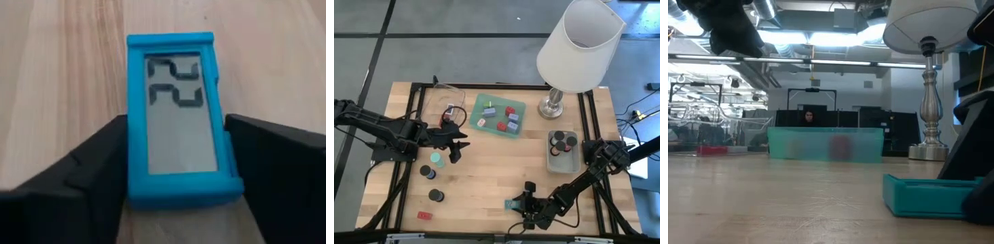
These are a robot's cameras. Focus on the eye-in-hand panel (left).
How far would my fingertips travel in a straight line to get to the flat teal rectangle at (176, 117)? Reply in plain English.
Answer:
The flat teal rectangle at (176, 117) lies roughly 1.1 cm from the fingertips.
